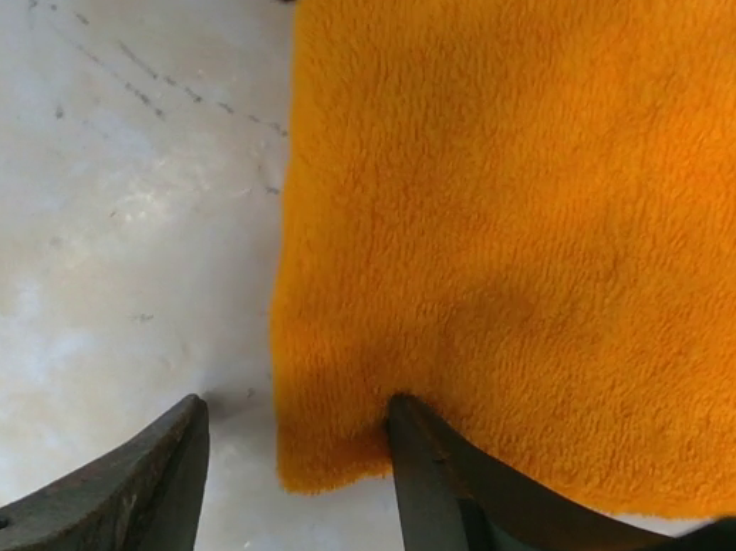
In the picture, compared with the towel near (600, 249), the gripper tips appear lower.
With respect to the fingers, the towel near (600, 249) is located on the right.
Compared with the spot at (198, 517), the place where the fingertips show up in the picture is higher.
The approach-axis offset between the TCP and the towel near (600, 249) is 1.5 cm.
